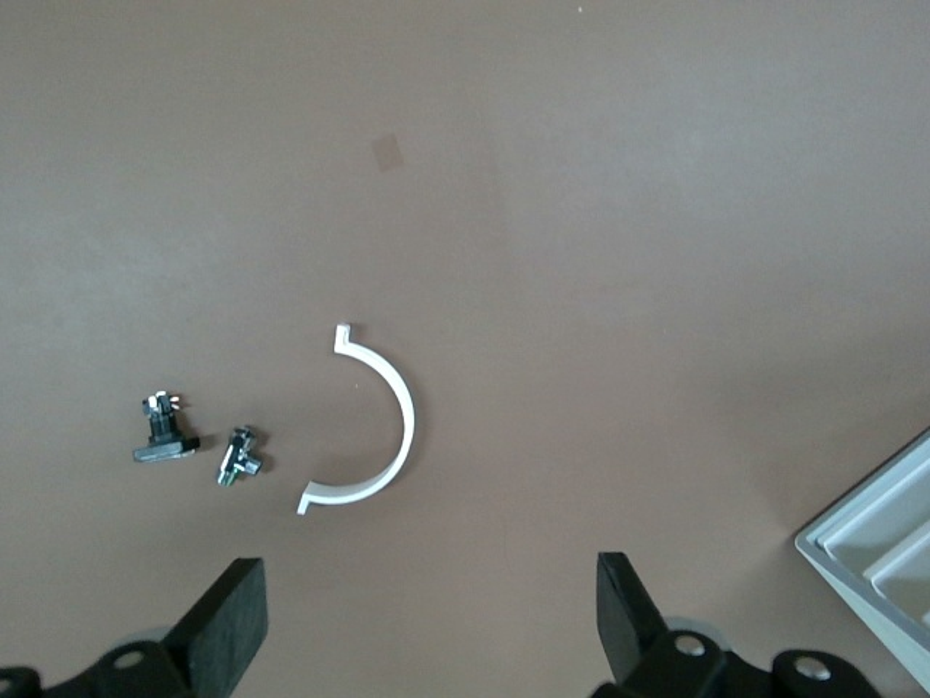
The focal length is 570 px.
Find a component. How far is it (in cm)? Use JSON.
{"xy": [169, 444], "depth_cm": 55.3}
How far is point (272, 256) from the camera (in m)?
0.542
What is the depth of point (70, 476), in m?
0.577
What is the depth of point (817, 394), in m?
0.557
